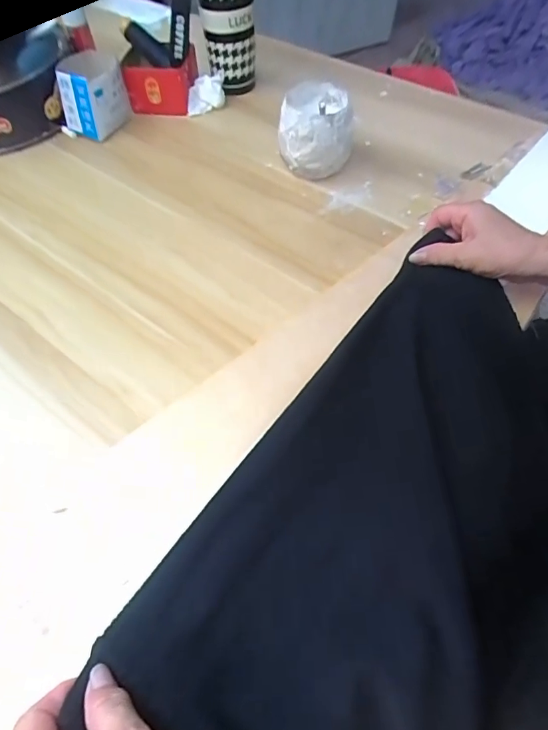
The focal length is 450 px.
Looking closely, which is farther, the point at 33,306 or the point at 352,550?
the point at 33,306

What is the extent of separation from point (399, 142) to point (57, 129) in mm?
492

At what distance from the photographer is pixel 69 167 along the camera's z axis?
24.06 inches

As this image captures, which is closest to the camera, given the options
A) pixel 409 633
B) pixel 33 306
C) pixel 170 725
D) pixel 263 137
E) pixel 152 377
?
pixel 170 725

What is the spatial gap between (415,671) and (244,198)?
0.50 metres

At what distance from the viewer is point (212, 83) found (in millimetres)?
662

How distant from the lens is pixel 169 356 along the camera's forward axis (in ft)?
1.38

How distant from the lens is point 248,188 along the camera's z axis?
0.56 metres

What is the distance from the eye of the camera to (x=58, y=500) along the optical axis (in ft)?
1.11

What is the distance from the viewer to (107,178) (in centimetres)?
58.2

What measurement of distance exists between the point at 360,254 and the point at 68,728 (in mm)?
440

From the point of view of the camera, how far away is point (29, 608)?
0.977 ft

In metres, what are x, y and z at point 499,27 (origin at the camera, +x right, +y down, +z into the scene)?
(1.093, -1.639, 2.177)

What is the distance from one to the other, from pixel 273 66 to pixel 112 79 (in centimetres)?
25.0

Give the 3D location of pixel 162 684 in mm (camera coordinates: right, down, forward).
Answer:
(-60, 173, 243)

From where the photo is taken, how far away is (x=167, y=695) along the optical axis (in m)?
0.24

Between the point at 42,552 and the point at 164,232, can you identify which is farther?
the point at 164,232

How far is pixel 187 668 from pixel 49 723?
2.73 inches

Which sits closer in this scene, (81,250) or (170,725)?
(170,725)

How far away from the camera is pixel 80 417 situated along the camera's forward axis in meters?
0.38

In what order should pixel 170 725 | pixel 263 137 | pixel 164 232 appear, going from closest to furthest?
pixel 170 725, pixel 164 232, pixel 263 137

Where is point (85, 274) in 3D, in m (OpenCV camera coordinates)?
(-0.203, -0.098, 0.483)

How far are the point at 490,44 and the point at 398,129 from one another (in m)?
2.08
